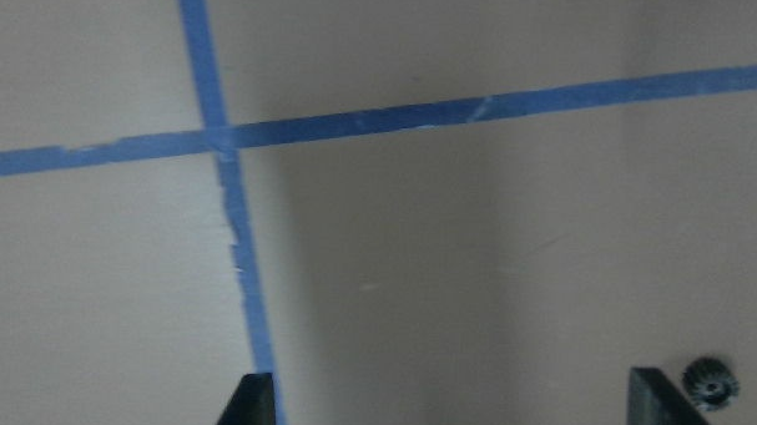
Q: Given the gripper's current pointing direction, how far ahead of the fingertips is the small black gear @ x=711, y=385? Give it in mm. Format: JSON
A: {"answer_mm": 120}
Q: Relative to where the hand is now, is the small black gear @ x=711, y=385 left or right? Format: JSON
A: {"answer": "right"}
